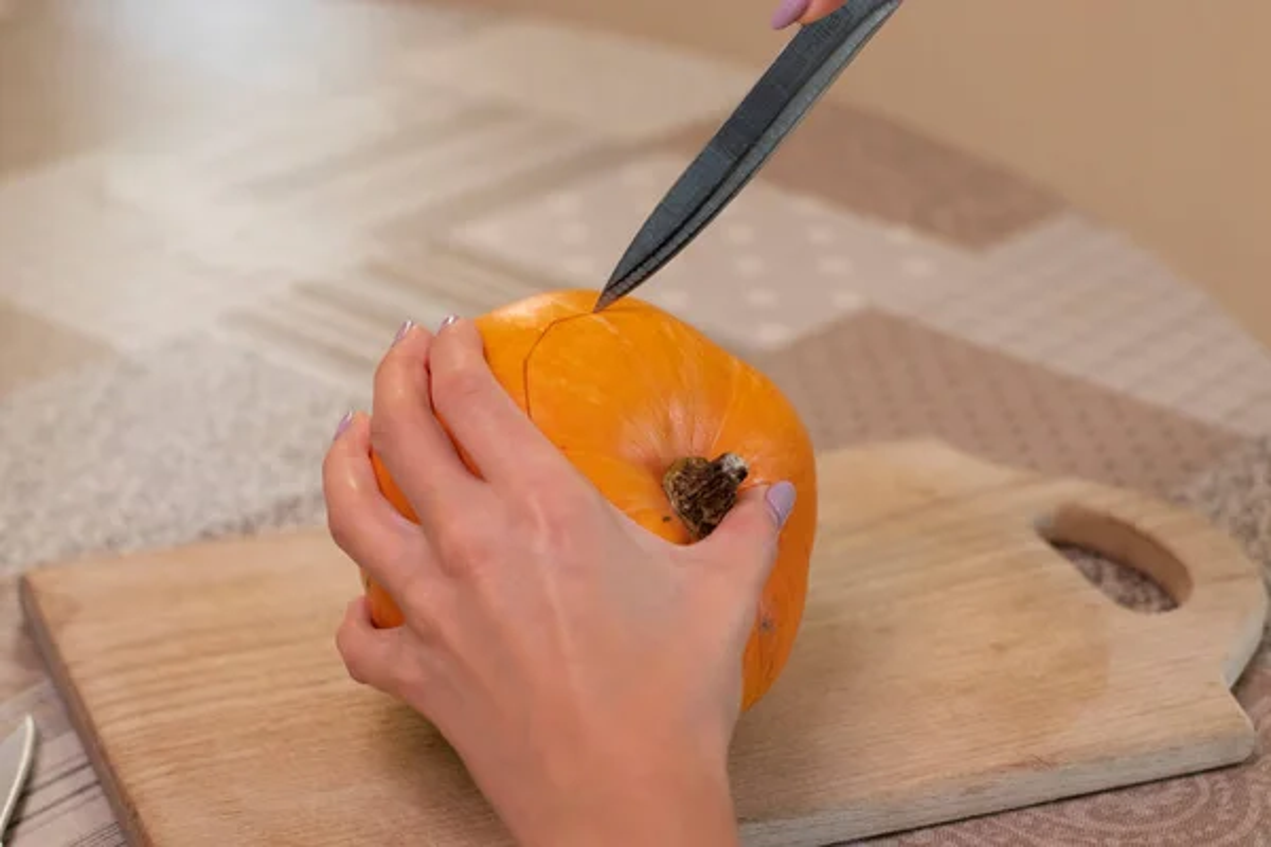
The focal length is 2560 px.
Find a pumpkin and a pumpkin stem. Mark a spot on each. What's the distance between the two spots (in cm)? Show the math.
Pumpkin: at (655, 439), depth ≈ 82.6 cm
Pumpkin stem: at (704, 490), depth ≈ 80.5 cm
Gap across the image ≈ 2.2 cm
Depth gap = 82.6 − 80.5 = 2.1 cm
Total distance = √(gap across the image² + depth gap²) = √(2.2² + 2.1²) = 3.0 cm
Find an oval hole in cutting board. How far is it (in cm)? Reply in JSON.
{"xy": [1111, 566], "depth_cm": 102.9}
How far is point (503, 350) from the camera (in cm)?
83.4
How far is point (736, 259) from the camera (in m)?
1.335
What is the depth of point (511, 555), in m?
0.742
